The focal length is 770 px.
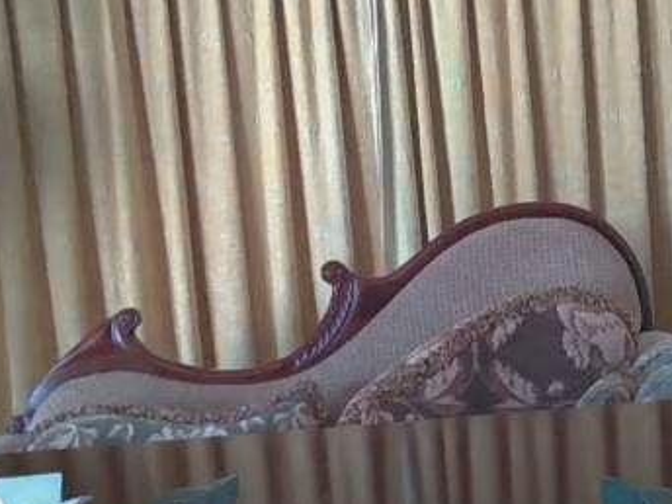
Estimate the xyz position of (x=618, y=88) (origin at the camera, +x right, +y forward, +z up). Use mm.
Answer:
(930, 2505, 536)

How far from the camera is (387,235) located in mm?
2519

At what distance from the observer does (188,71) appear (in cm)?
256.6

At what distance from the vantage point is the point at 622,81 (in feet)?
8.208

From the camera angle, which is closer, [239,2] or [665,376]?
[665,376]

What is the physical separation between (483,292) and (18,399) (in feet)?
5.480

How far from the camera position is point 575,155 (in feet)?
8.313

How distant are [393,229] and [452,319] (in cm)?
67.2

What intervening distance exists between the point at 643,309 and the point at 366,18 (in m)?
1.280

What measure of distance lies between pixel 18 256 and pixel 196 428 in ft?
3.861

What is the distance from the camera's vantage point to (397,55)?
252.0 centimetres

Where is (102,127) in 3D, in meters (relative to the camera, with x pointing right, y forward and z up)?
(-0.760, 2.591, 0.402)

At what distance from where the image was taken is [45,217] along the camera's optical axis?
261.0 cm

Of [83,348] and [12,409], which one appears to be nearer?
[83,348]

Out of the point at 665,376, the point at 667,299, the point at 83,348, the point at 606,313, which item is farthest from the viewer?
the point at 667,299

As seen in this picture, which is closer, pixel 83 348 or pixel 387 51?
pixel 83 348

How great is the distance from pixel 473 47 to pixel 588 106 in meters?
0.428

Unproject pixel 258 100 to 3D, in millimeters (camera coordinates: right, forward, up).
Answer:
(-246, 2549, 487)

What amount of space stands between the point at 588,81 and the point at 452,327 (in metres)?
1.187

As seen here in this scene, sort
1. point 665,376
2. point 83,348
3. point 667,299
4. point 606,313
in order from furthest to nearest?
point 667,299 > point 83,348 > point 606,313 > point 665,376

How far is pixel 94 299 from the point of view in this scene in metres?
2.614

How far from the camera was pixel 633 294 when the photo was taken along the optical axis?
1924 mm

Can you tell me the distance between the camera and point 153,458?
30.15 inches
